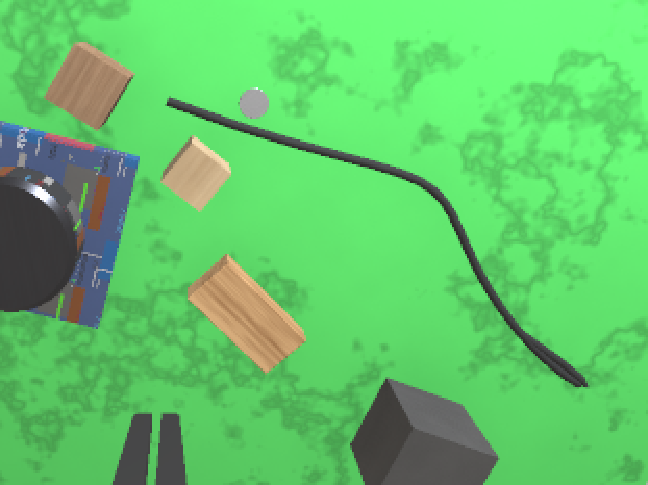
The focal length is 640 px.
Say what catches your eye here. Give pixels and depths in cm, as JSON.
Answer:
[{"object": "can", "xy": [9, 238], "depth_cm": 34.4}, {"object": "coin", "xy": [253, 103], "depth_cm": 39.4}, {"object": "block", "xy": [196, 173], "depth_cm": 37.4}, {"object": "cube", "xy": [88, 84], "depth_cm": 34.0}]

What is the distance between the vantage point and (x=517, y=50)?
41.8 cm

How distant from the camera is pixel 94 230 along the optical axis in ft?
1.271

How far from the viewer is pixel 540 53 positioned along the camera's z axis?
16.59 inches

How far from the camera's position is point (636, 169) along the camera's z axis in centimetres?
45.9

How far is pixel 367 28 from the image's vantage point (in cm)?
39.6

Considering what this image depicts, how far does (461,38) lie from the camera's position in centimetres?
40.9

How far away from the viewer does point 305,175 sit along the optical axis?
0.418 m
